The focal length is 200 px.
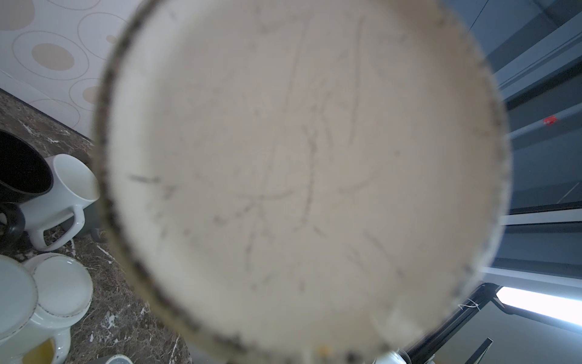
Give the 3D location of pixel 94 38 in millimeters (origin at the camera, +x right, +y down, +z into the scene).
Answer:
(-408, -283, 427)

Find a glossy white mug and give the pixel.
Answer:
(69, 189)

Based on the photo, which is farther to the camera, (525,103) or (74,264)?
(525,103)

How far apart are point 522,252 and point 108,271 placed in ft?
10.682

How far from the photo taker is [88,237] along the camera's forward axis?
41.0 cm

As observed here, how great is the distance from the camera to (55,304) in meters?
0.216

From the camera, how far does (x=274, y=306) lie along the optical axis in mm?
69

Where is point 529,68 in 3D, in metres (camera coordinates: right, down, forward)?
(1.810, -0.801, 1.524)

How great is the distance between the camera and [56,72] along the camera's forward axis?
0.440 m

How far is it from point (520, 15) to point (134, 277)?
2945 millimetres

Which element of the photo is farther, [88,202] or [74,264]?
[88,202]

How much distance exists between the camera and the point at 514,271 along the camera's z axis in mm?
1860

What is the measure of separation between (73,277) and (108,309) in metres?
0.183

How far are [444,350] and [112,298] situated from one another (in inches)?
35.93

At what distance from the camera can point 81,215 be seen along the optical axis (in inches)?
12.39

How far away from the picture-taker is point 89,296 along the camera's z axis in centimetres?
25.5

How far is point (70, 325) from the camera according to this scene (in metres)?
0.225

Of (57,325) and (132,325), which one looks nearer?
(57,325)
